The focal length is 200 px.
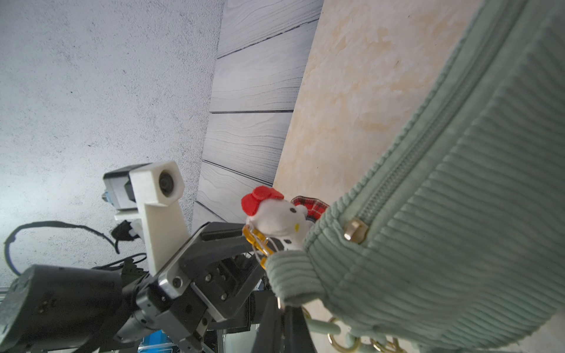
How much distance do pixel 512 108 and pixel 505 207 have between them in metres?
0.031

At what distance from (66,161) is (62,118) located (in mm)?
100

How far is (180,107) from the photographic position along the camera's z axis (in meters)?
0.543

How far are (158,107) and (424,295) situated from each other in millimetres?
632

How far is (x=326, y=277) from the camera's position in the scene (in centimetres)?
8.0

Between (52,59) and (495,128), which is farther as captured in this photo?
(52,59)

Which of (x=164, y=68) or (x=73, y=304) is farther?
(x=164, y=68)

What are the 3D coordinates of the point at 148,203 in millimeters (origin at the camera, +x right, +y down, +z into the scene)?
(-96, 10, 145)

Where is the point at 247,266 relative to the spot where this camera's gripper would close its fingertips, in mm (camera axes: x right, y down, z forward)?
(-30, 16, 84)

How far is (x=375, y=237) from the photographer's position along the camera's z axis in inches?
2.90

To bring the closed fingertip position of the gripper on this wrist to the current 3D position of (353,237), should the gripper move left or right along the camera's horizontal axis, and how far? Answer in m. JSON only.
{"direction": "right", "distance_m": 0.028}

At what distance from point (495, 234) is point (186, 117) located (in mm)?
627

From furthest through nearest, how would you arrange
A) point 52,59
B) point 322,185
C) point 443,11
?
point 52,59 > point 322,185 > point 443,11

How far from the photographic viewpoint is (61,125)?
0.460m

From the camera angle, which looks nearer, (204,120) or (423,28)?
(423,28)

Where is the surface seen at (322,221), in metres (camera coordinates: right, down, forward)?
(0.018, 0.013, 0.085)

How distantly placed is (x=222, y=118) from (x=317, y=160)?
0.326 meters

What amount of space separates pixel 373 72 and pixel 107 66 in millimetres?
566

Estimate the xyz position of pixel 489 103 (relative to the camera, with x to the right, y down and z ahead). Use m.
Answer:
(0.066, -0.025, 0.062)

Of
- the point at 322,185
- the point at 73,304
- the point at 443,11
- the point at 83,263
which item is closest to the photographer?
the point at 73,304

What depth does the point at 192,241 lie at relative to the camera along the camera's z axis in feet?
0.525

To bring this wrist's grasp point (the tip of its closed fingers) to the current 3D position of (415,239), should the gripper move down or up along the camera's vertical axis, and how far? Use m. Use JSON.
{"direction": "up", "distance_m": 0.033}

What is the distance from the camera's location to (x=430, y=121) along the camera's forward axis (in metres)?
0.069

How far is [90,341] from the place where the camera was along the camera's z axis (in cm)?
16.5

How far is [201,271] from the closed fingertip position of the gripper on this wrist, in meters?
0.087

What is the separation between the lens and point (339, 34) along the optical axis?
391mm

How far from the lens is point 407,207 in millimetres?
70
